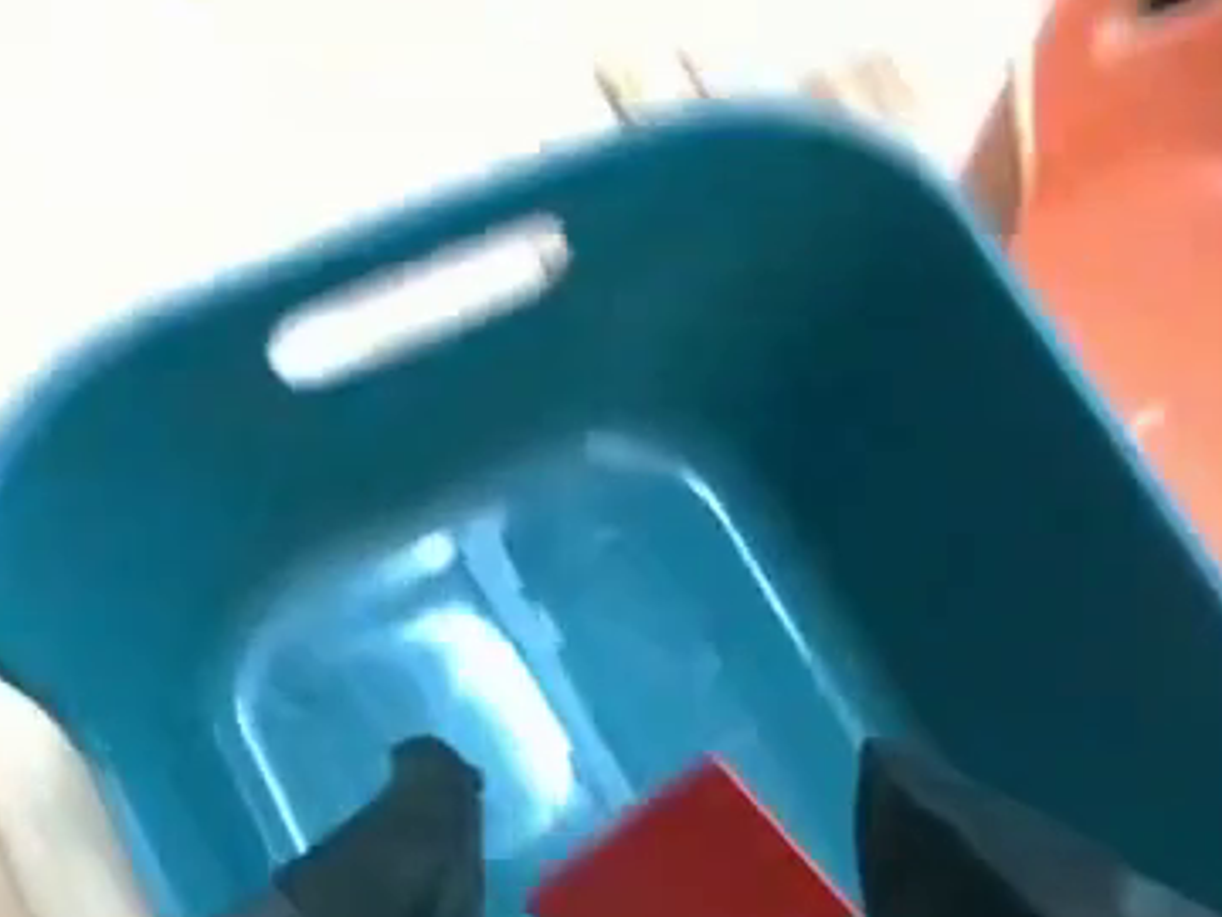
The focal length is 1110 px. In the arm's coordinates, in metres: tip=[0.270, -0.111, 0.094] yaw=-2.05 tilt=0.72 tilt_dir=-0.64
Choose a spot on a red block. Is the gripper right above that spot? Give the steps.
Red block: pixel (694, 894)
Going straight down, the gripper lands at: (561, 885)
Error right in the image ~ 0.017 m
Error up in the image ~ -0.003 m
Image right, in the arm's axes = (cos(yaw), sin(yaw)) = (cos(-2.05), sin(-2.05)) = (-0.461, -0.887)
Image up, in the arm's axes = (-sin(yaw), cos(yaw)) = (0.887, -0.461)
Move = error right * image right + error up * image up = 0.017 * (-0.461, -0.887) + (-0.003) * (0.887, -0.461) = (-0.010, -0.014) m
New position = tip + move = (0.270, -0.111) + (-0.010, -0.014) = (0.260, -0.125) m
Length of the move = sqrt((-0.010)**2 + (-0.014)**2) = 0.017 m
Lined up (within 0.02 m)? 0.017 < 0.02, so yes
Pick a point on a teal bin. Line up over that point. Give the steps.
Teal bin: pixel (731, 511)
Going straight down, the gripper lands at: (561, 885)
Error right in the image ~ 0.036 m
Error up in the image ~ 0.075 m
Image right, in the arm's axes = (cos(yaw), sin(yaw)) = (cos(-2.05), sin(-2.05)) = (-0.461, -0.887)
Image up, in the arm's axes = (-sin(yaw), cos(yaw)) = (0.887, -0.461)
Move = error right * image right + error up * image up = 0.036 * (-0.461, -0.887) + 0.075 * (0.887, -0.461) = (0.050, -0.067) m
New position = tip + move = (0.270, -0.111) + (0.050, -0.067) = (0.320, -0.178) m
Length of the move = sqrt(0.050**2 + (-0.067)**2) = 0.084 m
Lined up before moving (within 0.02 m)? 0.084 >= 0.02, so no
